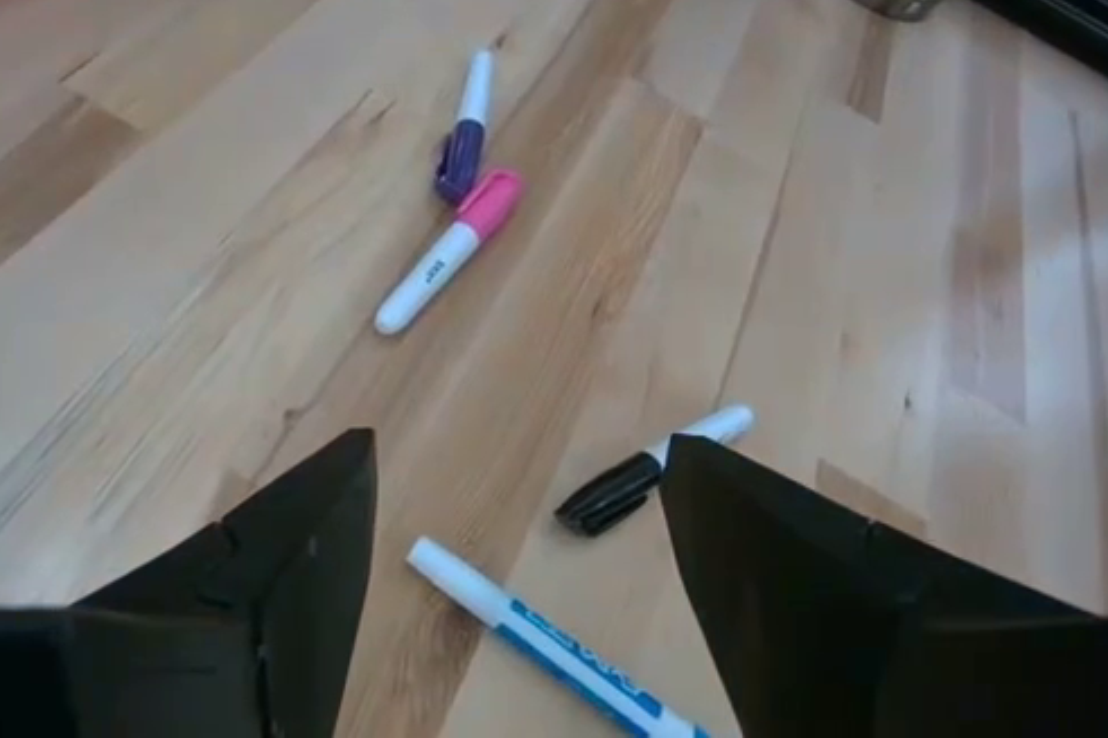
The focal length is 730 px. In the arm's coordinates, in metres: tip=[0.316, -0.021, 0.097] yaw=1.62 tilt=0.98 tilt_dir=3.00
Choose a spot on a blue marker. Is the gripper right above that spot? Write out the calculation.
Blue marker: pixel (556, 651)
Going straight down, the gripper lands at: (393, 630)
Gap right in the picture ≈ 0.043 m
Gap up in the picture ≈ -0.005 m
Picture right, in the arm's axes = (cos(yaw), sin(yaw)) = (cos(1.62), sin(1.62)) = (-0.049, 0.999)
Picture up, in the arm's axes = (-sin(yaw), cos(yaw)) = (-0.999, -0.049)
Move = gap right × picture right + gap up × picture up = 0.043 × (-0.049, 0.999) + (-0.005) × (-0.999, -0.049) = (0.003, 0.043) m
Goal = tip + move = (0.316, -0.021) + (0.003, 0.043) = (0.319, 0.022) m
Length of the move = √(0.003² + 0.043²) = 0.043 m
Lined up (within 0.02 m)? 0.043 ≥ 0.02, so no
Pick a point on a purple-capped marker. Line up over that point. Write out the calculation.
Purple-capped marker: pixel (456, 177)
Going straight down, the gripper lands at: (393, 630)
Gap right in the picture ≈ 0.013 m
Gap up in the picture ≈ 0.159 m
Picture right, in the arm's axes = (cos(yaw), sin(yaw)) = (cos(1.62), sin(1.62)) = (-0.049, 0.999)
Picture up, in the arm's axes = (-sin(yaw), cos(yaw)) = (-0.999, -0.049)
Move = gap right × picture right + gap up × picture up = 0.013 × (-0.049, 0.999) + 0.159 × (-0.999, -0.049) = (-0.159, 0.005) m
Goal = tip + move = (0.316, -0.021) + (-0.159, 0.005) = (0.157, -0.016) m
Length of the move = √((-0.159)² + 0.005²) = 0.159 m
Lined up already (within 0.02 m)? 0.159 ≥ 0.02, so no
